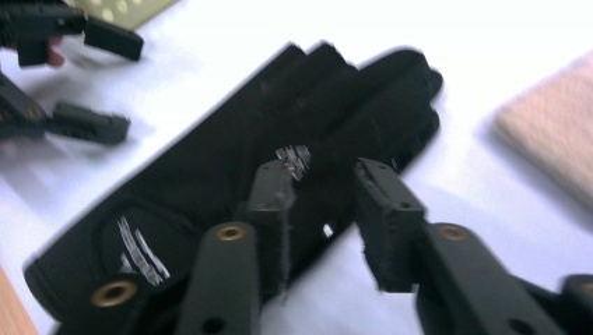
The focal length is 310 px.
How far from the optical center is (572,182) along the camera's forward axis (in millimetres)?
132

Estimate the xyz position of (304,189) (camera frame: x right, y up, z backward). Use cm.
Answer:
(0.4, -1.1, -15.1)

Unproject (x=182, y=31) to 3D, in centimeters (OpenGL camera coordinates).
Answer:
(-10.0, 12.0, -26.8)

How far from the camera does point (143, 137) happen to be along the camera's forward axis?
0.684ft

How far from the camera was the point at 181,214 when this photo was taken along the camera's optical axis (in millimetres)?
154

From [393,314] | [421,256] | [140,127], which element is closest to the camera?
[421,256]

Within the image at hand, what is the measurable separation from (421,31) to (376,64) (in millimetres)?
66

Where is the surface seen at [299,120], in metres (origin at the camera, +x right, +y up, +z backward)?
(0.002, 0.026, -0.170)

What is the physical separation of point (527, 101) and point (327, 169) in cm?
10.6

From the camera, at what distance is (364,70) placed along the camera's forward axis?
0.588 feet

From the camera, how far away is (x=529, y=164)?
15.2cm

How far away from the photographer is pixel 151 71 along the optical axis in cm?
24.5

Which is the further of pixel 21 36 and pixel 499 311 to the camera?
pixel 21 36

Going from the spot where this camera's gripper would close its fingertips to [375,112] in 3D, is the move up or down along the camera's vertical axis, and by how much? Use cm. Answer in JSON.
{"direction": "up", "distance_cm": 3.6}

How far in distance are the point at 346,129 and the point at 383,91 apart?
0.033 m

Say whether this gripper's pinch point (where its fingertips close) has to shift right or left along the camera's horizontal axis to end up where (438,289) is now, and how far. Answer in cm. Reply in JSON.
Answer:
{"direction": "right", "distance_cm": 2.0}

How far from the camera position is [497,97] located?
0.576 feet

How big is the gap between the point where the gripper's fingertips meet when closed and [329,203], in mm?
37

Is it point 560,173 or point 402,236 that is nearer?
point 402,236

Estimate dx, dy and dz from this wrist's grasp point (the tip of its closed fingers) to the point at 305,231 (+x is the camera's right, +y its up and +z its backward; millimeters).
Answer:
(-4, -24, -32)

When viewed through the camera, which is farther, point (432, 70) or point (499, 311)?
point (432, 70)

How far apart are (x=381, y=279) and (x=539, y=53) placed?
19.5cm

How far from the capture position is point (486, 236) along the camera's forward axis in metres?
0.138

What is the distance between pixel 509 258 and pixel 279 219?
0.117m

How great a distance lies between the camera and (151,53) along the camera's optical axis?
25.7 cm

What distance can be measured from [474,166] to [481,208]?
2.3 centimetres

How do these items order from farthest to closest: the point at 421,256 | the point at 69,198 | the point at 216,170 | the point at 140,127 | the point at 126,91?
the point at 126,91 > the point at 140,127 > the point at 69,198 > the point at 216,170 > the point at 421,256
